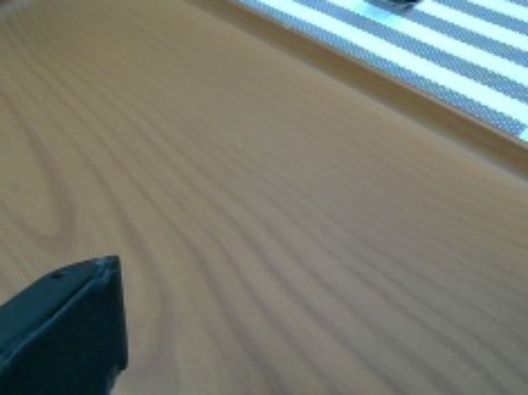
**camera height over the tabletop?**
14.8 centimeters

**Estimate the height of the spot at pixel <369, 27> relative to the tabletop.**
0.0 centimeters

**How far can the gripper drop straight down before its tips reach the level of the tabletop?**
5.3 centimeters

